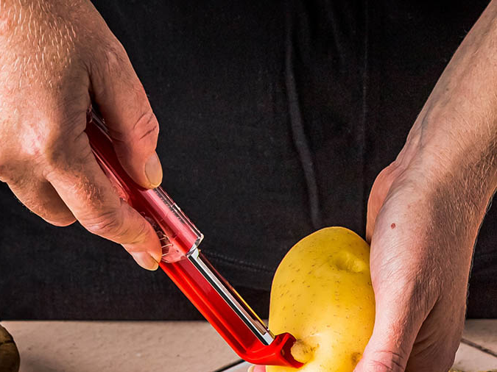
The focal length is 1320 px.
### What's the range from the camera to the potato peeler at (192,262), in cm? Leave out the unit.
57.4

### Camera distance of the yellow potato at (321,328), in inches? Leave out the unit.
23.2

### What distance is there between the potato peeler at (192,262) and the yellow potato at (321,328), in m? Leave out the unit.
0.066

